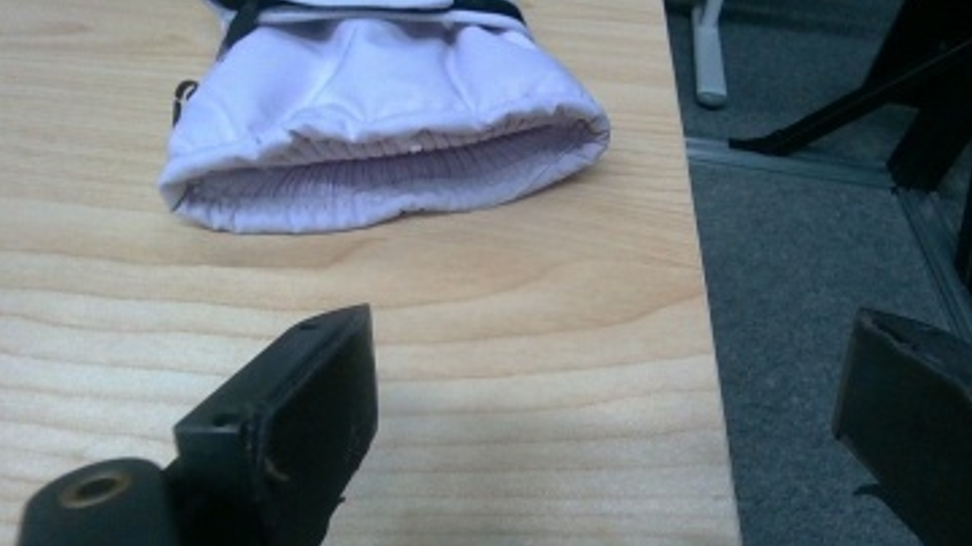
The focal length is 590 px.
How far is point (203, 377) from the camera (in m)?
0.13
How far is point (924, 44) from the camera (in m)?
1.12
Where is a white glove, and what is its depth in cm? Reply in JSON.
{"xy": [382, 104], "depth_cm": 14.7}
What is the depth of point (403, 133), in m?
0.14
